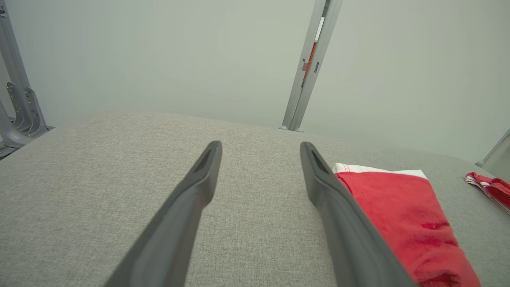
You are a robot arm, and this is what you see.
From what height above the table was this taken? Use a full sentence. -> The lens's height over the table is 20.4 cm.
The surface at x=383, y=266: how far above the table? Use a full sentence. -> Relative to the table, the height of the surface at x=383, y=266 is 15.3 cm.
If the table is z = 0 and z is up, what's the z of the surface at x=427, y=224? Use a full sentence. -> Relative to the table, the height of the surface at x=427, y=224 is 4.5 cm.
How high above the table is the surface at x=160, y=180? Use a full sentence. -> Relative to the table, the height of the surface at x=160, y=180 is 0.0 cm.
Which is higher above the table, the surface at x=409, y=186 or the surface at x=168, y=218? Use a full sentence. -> Of the surface at x=409, y=186 and the surface at x=168, y=218, the surface at x=168, y=218 is higher.
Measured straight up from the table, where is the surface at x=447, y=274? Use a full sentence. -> The surface at x=447, y=274 is 4.3 cm above the table.
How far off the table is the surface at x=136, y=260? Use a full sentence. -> The surface at x=136, y=260 is 14.4 cm above the table.
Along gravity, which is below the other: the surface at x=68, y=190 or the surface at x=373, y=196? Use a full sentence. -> Of the surface at x=68, y=190 and the surface at x=373, y=196, the surface at x=68, y=190 is lower.
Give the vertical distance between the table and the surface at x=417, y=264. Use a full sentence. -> Measured up from the table, the surface at x=417, y=264 is at 4.3 cm.
